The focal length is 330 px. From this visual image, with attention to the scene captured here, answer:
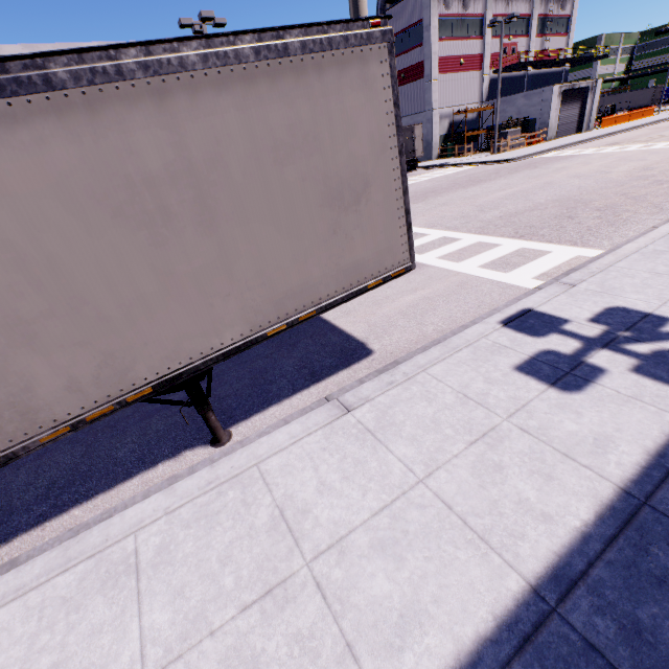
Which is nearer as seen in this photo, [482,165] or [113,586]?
[113,586]

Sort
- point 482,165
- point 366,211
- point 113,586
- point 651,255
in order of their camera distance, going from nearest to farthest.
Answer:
point 113,586, point 366,211, point 651,255, point 482,165

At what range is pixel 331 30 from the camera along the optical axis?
3326 mm

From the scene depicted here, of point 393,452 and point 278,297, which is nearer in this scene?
point 393,452

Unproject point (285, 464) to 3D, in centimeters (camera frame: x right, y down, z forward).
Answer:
(-53, 142, 365)

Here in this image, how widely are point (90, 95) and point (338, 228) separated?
250cm

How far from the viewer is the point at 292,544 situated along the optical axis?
289 centimetres

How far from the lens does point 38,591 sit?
2889mm

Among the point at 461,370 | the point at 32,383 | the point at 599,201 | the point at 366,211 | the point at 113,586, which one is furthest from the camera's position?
the point at 599,201

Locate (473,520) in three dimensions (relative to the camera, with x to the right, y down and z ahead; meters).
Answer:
(1.17, 1.56, 2.82)

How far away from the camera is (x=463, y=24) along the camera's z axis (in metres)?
34.6

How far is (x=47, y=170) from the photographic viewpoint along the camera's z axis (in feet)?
8.52

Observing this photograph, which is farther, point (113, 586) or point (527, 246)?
point (527, 246)

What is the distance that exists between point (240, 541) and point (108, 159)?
346cm

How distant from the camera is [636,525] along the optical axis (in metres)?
2.59

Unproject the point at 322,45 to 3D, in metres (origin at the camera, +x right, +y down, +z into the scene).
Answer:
(-0.12, -2.84, 3.28)

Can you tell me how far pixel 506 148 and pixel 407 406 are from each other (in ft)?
122

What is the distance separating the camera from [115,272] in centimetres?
305

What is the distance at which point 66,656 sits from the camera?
2.44 metres

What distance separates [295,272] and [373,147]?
5.69ft

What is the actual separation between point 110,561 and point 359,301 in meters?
6.12

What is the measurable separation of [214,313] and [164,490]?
197 centimetres

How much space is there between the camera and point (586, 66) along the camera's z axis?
245ft
